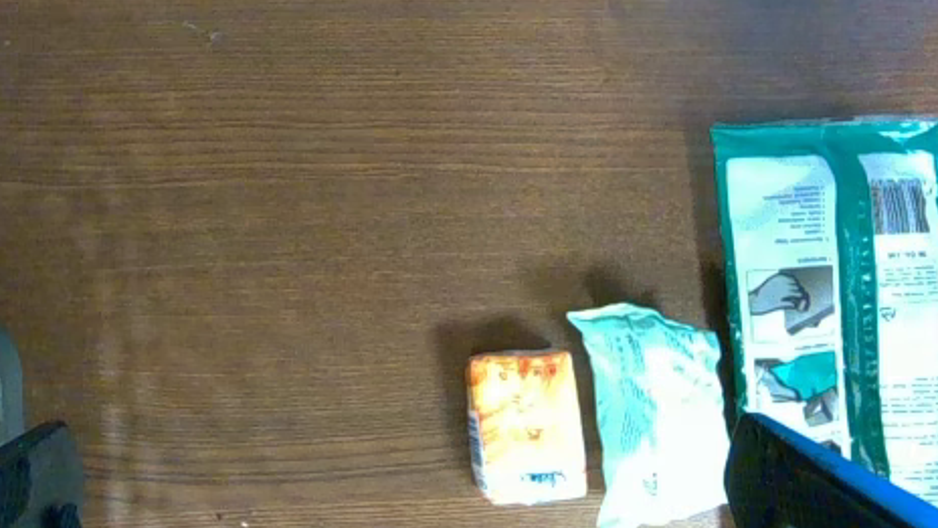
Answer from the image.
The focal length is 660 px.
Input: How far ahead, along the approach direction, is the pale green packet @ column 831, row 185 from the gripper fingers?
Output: About 26.5cm along the axis.
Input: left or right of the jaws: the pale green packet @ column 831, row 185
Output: I'd say right.
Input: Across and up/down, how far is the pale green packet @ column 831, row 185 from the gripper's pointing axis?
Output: Go 23.6cm to the right and 6.8cm down.
